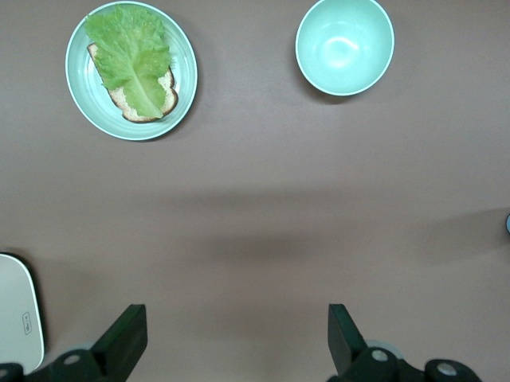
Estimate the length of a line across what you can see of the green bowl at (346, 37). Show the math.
Real size ≈ 13.3 cm
Opposite edges: (296, 47), (393, 47)
Apparent size = 393 - 296 = 97 px
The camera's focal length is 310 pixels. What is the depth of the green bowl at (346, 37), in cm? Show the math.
Distance from the camera = focal length * real size / apparent size = 310 * 13.3 / 97 = 42.5 cm
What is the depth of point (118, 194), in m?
0.523
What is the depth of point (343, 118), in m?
0.492
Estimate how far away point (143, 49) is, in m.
0.446
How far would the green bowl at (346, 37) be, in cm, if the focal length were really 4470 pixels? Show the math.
Distance from the camera = focal length * real size / apparent size = 4470 * 13.3 / 97 = 612.9 cm
